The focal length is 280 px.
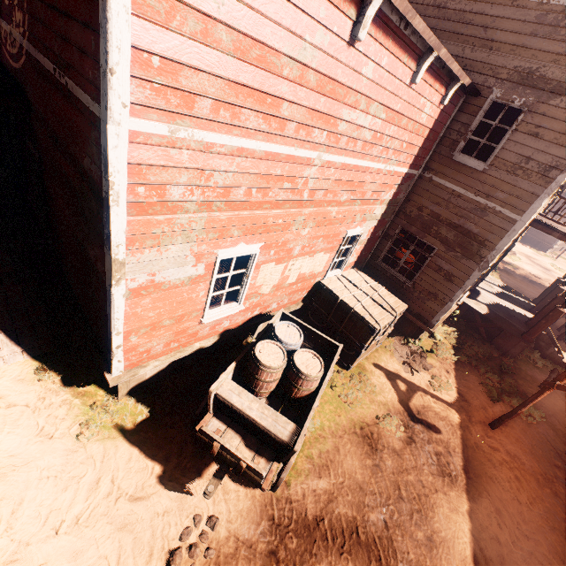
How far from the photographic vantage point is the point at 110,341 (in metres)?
4.36

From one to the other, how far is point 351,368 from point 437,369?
3.54m

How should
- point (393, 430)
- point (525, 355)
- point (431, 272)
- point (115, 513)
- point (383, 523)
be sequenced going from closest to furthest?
point (115, 513), point (383, 523), point (393, 430), point (431, 272), point (525, 355)

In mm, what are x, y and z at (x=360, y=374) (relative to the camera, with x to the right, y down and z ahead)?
(2215, 2620, 8102)

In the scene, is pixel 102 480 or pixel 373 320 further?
pixel 373 320

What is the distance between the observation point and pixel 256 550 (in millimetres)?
4441

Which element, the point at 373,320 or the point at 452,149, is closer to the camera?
the point at 373,320

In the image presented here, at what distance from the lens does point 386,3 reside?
150 inches

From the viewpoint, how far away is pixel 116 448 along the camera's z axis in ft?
16.0

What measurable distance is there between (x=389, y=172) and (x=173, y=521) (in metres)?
8.16

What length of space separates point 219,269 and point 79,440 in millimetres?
3751

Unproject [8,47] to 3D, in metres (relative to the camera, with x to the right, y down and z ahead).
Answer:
(-4.92, -4.22, 5.07)

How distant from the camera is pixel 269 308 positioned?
7.14 m

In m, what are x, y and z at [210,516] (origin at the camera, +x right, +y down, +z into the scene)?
(-1.16, 3.76, 4.55)

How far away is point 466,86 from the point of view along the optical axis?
21.0ft

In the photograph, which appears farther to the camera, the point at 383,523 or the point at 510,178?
the point at 510,178

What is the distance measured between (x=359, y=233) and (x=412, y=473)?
591 cm

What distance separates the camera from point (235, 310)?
596 cm

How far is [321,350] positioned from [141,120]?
5456mm

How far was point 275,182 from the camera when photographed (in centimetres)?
455

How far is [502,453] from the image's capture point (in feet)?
24.9

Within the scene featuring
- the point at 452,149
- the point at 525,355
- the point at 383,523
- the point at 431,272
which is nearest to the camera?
the point at 383,523

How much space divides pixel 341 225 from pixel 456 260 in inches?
160
